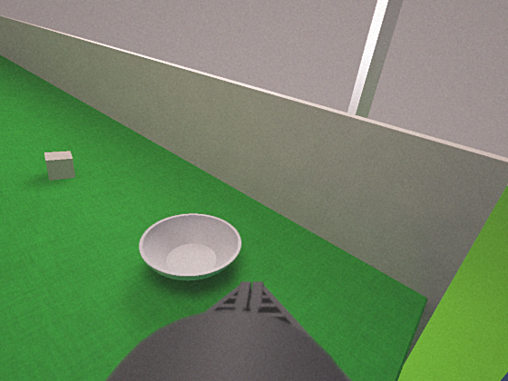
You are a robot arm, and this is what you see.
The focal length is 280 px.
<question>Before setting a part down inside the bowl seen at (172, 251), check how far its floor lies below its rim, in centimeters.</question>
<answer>2.4</answer>
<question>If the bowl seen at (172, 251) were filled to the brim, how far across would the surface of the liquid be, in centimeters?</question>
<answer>9.0</answer>
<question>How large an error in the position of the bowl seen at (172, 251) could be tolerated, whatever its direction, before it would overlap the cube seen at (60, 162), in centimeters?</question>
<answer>19.9</answer>
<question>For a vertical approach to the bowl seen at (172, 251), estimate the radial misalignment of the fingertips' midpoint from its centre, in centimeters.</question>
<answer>12.7</answer>
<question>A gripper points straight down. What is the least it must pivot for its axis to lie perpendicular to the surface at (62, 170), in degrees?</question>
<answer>90</answer>
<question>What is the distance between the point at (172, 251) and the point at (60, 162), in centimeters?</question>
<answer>23.1</answer>
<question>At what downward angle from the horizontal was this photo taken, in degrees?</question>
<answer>27</answer>
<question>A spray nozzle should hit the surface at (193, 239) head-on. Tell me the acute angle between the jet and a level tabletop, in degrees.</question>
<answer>53</answer>
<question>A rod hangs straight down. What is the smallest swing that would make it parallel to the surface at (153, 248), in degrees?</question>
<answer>43</answer>
